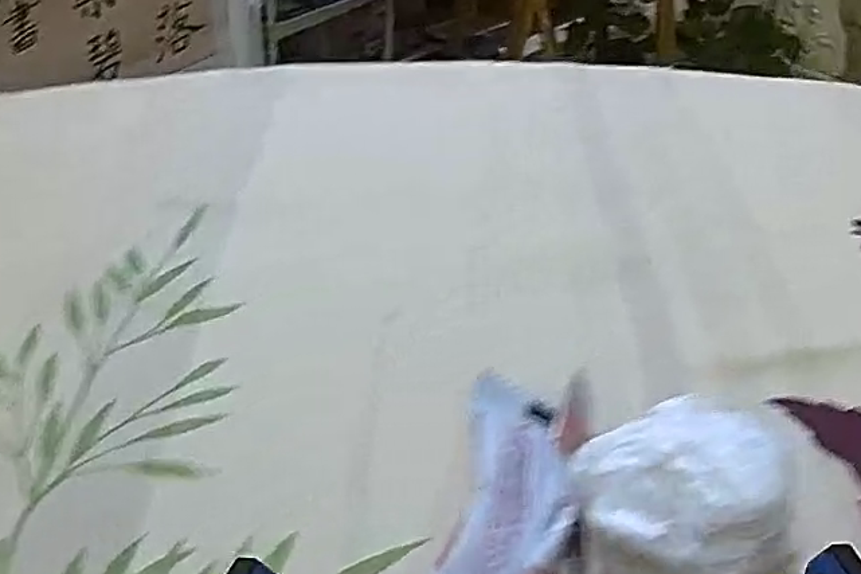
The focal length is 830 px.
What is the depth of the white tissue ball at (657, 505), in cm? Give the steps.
Actual span ≈ 4.0 cm
Edges: (583, 521), (792, 477)
Span in the image = √((792 − 583)² + (521 − 477)²) = 214 px
Depth = focal length × actual span / span in the image = 830 × 4.0 / 214 = 15.5 cm
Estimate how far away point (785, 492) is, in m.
0.150
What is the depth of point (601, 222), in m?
0.269
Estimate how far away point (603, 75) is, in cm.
35.5
